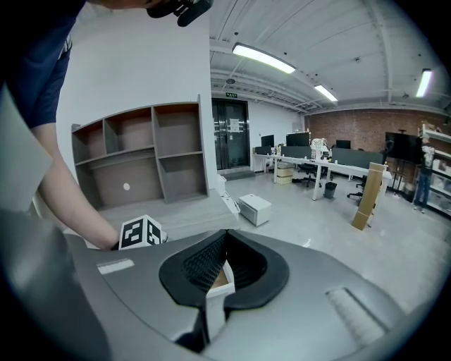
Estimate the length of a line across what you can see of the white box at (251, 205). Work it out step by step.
True size ≈ 49.4 cm
Edge pixels: (241, 197), (269, 220)
Size in pixels = sqrt((269 - 241)^2 + (220 - 197)^2) = 36 px
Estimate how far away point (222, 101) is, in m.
2.982
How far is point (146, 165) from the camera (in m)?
0.563
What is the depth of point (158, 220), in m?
0.401
